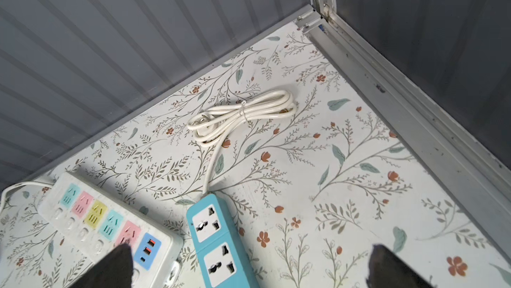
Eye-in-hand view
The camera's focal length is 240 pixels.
(1) To guard the long white power strip located at (x=108, y=227) against a sideways collision with the teal power strip located at (x=223, y=260), on which side of the long white power strip located at (x=108, y=227) should a bumper go, left or right?
Solution: right
(2) If the image were rotated a full 360 degrees, which side would the long white power strip located at (x=108, y=227) be on, right or left?
Solution: left
